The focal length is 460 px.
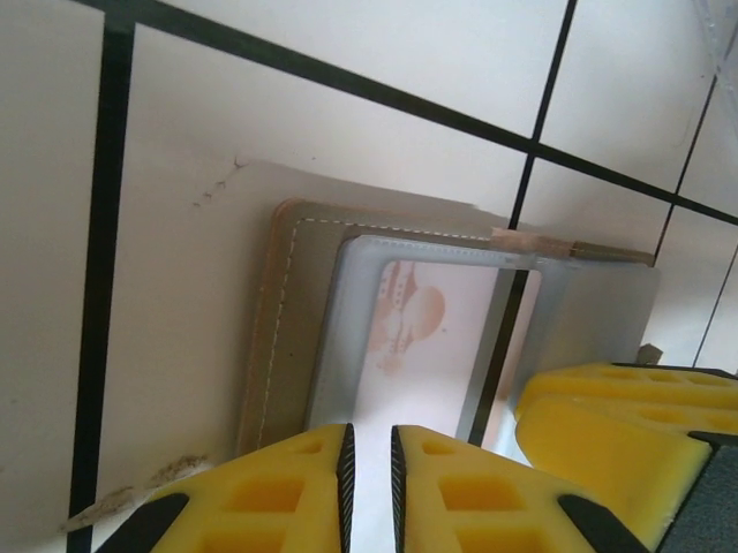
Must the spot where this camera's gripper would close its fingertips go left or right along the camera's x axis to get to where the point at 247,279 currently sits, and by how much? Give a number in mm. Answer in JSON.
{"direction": "left", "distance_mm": 24}

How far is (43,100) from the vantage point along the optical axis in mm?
61

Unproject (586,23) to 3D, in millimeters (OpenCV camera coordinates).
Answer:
(59, -68, 121)

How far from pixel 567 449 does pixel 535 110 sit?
87 millimetres

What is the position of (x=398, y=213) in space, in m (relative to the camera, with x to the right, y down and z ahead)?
(0.007, -0.015, 0.102)

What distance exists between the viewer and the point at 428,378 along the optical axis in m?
0.11

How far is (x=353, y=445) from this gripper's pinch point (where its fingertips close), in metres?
0.007

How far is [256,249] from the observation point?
85 millimetres

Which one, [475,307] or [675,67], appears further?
[675,67]

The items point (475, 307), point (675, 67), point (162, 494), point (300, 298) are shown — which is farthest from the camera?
point (675, 67)

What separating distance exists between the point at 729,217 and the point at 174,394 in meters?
0.26

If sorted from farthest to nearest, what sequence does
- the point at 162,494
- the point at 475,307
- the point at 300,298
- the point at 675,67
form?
the point at 675,67 > the point at 475,307 > the point at 300,298 > the point at 162,494

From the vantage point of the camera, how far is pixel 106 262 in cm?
7.1

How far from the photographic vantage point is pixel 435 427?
11.6 centimetres

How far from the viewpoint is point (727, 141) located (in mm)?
196

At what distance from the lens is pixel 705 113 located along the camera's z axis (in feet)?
0.58

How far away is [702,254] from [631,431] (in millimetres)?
165

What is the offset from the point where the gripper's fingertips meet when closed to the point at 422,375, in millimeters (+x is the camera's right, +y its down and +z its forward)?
(12, -12, 13)

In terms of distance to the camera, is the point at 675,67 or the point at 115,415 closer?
the point at 115,415

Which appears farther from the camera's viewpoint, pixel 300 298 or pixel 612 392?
pixel 612 392

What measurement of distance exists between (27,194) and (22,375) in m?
0.03

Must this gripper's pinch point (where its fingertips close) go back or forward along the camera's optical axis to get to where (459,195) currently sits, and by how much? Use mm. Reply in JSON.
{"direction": "forward", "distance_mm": 18}

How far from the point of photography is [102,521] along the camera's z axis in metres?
0.08

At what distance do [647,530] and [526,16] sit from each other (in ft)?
0.38

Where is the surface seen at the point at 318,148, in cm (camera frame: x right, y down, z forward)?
(-0.9, -2.5, 8.7)

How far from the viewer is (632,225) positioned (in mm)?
168

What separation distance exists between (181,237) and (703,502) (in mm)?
112
